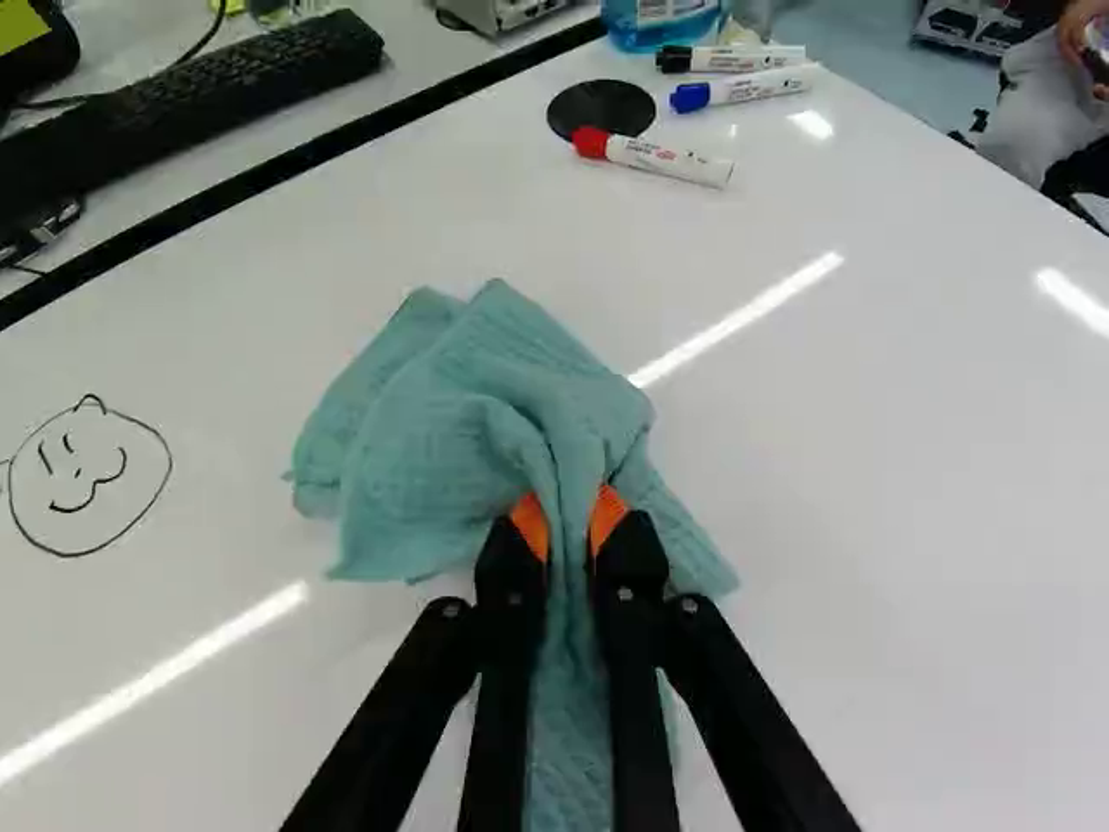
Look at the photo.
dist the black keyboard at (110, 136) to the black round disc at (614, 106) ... 41cm
